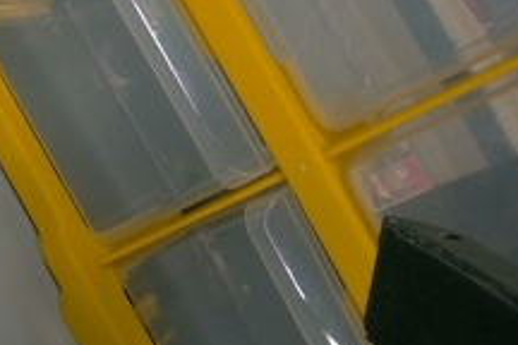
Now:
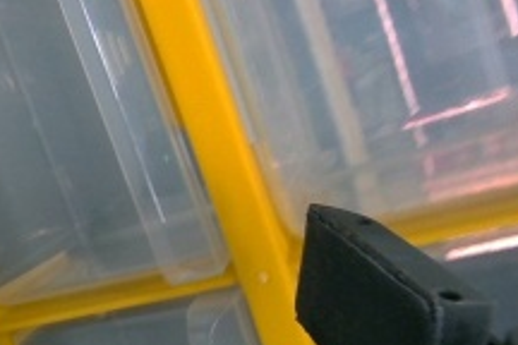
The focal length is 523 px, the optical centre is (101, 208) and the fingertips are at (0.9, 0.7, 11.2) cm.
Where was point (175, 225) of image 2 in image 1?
[223, 140]
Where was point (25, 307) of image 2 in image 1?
[124, 241]
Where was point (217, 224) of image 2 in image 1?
[256, 131]
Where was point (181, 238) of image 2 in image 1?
[230, 150]
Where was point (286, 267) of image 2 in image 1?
[321, 155]
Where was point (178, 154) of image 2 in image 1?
[216, 81]
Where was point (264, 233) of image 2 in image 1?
[297, 131]
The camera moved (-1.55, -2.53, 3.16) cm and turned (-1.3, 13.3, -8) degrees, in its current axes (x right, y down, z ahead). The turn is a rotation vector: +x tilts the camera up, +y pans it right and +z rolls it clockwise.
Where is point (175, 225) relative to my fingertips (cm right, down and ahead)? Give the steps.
Match in image 1: (223, 140)
Lens distortion: small
Without the rotation = (223, 140) rotated by (1.3, -13.3, 8) degrees = (109, 139)
Parallax in y = 139 - 225 = -86 px
Pixels from centre = 139 - 208 = -69 px
Depth = (focal length * move down - pixels from centre * move ahead) / parallax = (523 * (-2.53) - (-69) * 3.16) / (-86) = (-1323.19 - (-218.04)) / (-86) = -1105.15 / (-86) = 12.9 cm
Right of the camera = (x - centre x) * depth / focal length = (175 - 101) * 12.9 / 523 = 1.8 cm
Down from the camera = (y - centre y) * depth / focal length = (225 - 208) * 12.9 / 523 = 0.4 cm
Offset = (right, down, depth) - fingertips = (1.8, 0.4, 12.9) - (0.9, 0.7, 11.2) = (0.9, -0.3, 1.7) cm
Between the fingers? no
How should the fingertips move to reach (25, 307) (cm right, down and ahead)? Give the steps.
Match in image 1: (124, 241)
Lens distortion: small
Without the rotation = (124, 241) rotated by (1.3, -13.3, 8) degrees = (-2, 224)
Parallax in y = 224 - 307 = -83 px
Pixels from centre = 224 - 208 = 16 px
Depth = (focal length * move down - pixels from centre * move ahead) / parallax = (523 * (-2.53) - 16 * 3.16) / (-83) = (-1323.19 - 50.56) / (-83) = -1373.75 / (-83) = 16.6 cm
Right of the camera = (x - centre x) * depth / focal length = (25 - 101) * 16.6 / 523 = -2.4 cm
Down from the camera = (y - centre y) * depth / focal length = (307 - 208) * 16.6 / 523 = 3.1 cm
Offset = (right, down, depth) - fingertips = (-2.4, 3.1, 16.6) - (0.9, 0.7, 11.2) = (-3.3, 2.4, 5.4) cm
Between the fingers? no
